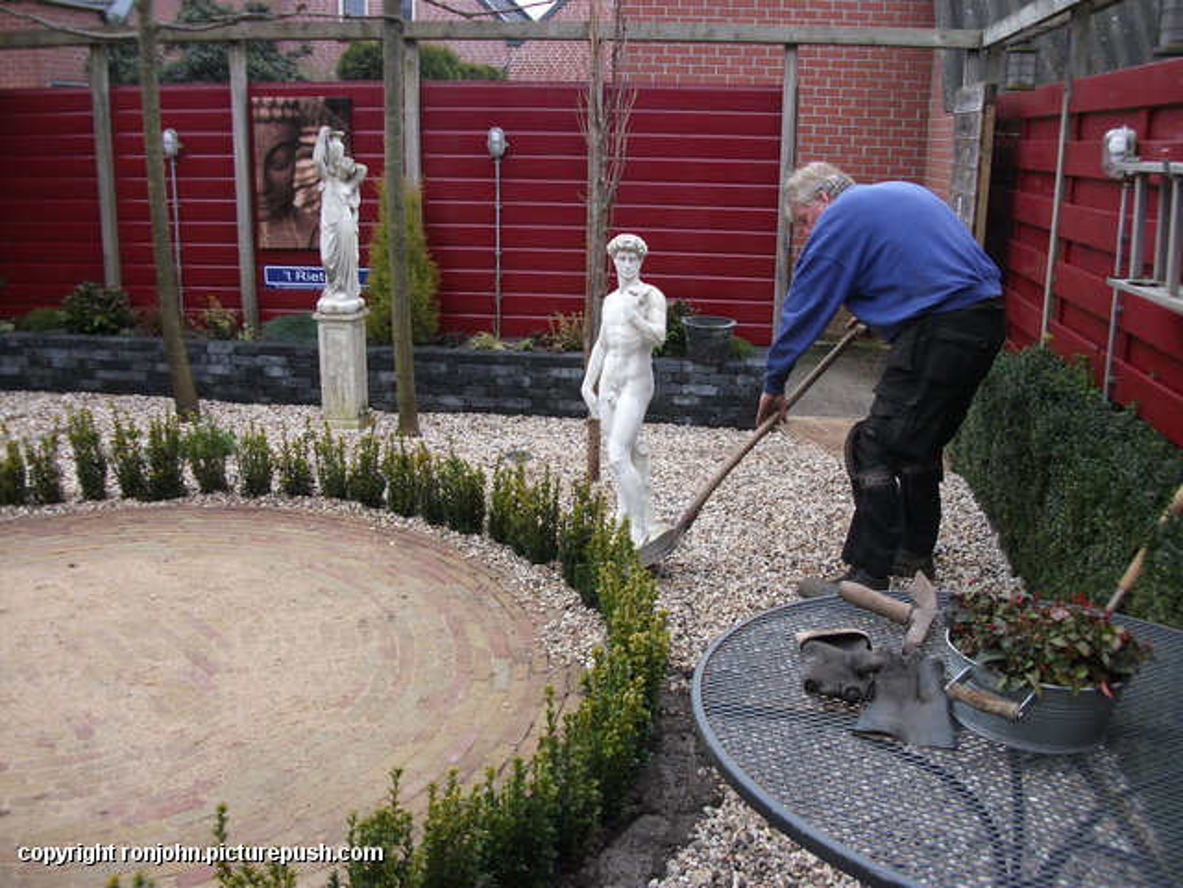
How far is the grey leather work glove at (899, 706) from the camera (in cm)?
260.9
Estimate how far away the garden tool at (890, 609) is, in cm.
309.2
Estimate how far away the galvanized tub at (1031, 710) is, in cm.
242.8
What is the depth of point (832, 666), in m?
2.752
